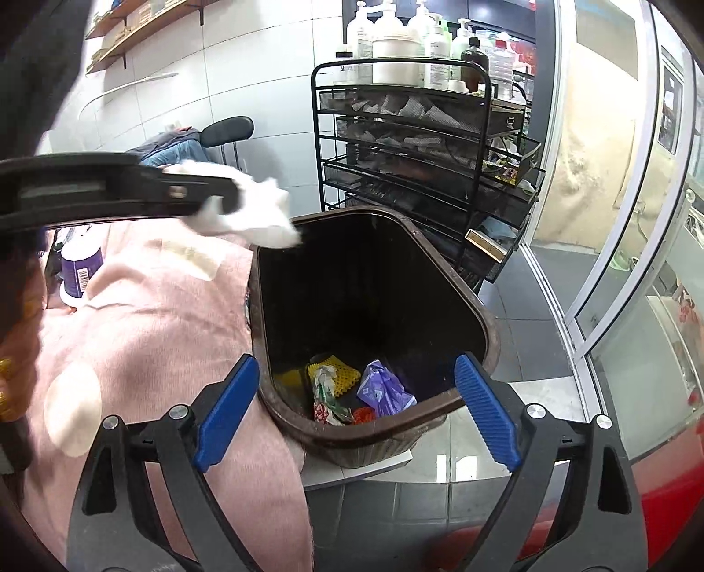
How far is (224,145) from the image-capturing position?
114.2 centimetres

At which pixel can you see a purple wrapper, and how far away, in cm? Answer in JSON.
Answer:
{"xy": [383, 389], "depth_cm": 42.9}

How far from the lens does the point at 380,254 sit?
1.346ft

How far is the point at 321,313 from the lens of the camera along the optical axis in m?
0.487

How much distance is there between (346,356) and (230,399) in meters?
0.466

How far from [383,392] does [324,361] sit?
0.152 metres

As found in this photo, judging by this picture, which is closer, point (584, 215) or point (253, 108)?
point (253, 108)

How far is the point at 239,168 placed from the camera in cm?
126.7

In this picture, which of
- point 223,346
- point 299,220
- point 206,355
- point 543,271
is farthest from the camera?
point 543,271

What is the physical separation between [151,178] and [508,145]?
0.709m

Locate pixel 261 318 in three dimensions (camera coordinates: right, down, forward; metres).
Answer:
(-0.088, 0.031, 0.235)

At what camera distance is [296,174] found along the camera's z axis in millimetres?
1316

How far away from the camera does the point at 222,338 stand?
0.615ft

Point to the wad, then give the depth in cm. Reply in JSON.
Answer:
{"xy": [260, 216], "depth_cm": 11.9}

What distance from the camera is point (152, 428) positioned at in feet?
0.190

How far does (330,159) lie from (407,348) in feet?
1.944

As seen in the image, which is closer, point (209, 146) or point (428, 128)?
point (428, 128)

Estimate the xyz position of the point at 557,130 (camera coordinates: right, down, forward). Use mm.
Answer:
(986, -763, 898)

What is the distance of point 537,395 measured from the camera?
2.458 feet
